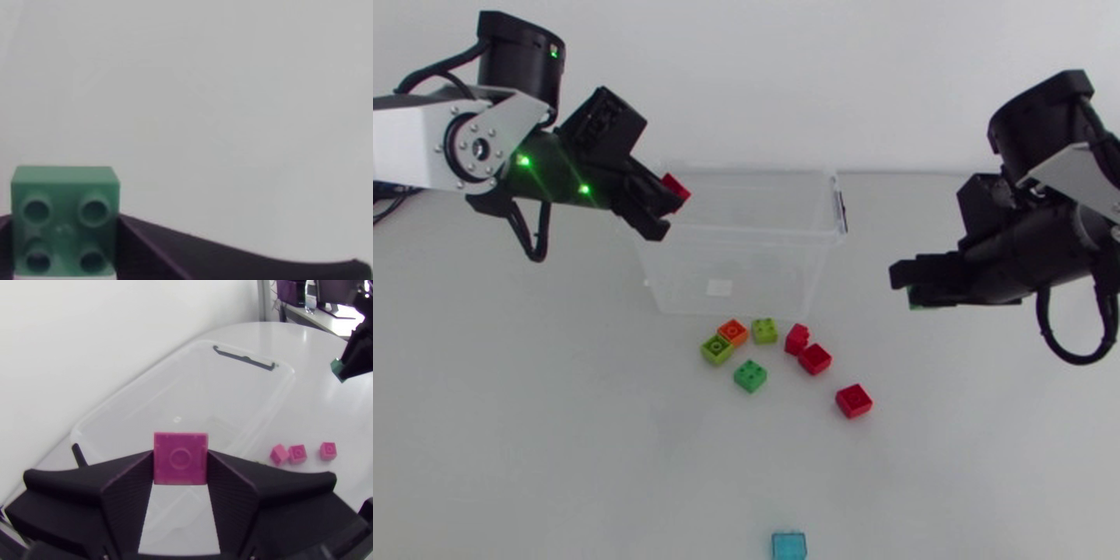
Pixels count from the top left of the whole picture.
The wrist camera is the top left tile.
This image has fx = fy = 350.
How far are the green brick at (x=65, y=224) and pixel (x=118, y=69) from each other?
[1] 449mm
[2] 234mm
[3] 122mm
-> 2
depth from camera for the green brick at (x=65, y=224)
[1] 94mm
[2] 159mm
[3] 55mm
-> 1
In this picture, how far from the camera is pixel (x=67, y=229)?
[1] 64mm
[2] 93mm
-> 2
